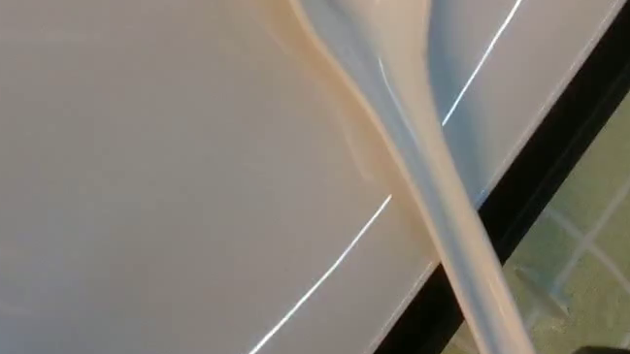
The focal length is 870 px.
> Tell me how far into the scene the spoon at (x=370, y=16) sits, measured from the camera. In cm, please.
22.5 cm
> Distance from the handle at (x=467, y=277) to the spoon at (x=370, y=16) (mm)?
72 mm
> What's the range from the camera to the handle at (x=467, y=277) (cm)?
22.8 cm
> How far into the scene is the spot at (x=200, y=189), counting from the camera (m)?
0.213 m
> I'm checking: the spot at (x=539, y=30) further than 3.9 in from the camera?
Yes
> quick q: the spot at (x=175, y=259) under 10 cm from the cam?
No
